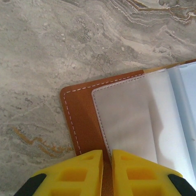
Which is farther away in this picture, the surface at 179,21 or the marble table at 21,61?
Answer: the surface at 179,21
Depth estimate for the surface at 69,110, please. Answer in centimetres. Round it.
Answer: 9 centimetres
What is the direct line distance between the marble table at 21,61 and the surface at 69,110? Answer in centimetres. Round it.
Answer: 4 centimetres
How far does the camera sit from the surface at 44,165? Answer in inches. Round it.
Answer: 3 inches
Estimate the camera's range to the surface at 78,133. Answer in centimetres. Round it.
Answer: 9 centimetres
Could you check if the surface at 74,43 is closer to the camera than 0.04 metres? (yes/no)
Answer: no
